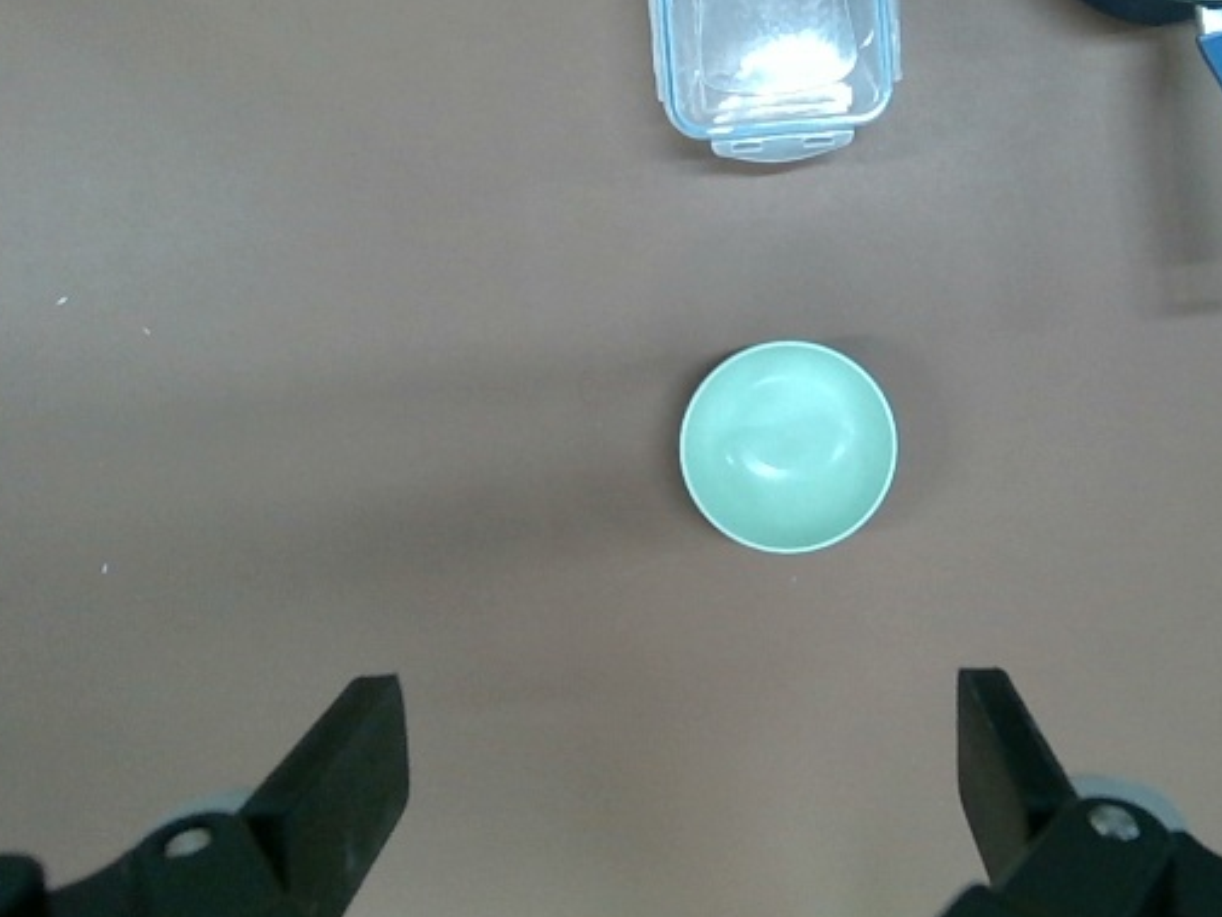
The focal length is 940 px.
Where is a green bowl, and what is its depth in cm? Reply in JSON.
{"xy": [790, 441], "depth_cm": 62.5}
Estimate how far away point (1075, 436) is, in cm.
63.1
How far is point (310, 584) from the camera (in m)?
0.65
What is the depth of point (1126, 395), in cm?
62.8
